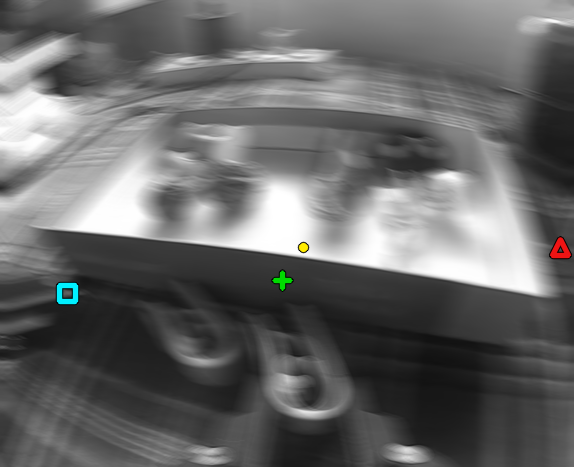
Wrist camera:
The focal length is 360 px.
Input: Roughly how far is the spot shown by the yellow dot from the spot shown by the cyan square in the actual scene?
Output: 4.5 inches
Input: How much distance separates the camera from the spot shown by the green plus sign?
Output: 5.4 inches
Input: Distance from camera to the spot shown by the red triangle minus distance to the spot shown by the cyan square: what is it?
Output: 2.4 inches
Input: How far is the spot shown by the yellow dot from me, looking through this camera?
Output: 7.1 inches
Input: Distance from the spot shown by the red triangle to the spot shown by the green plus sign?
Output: 7.0 inches
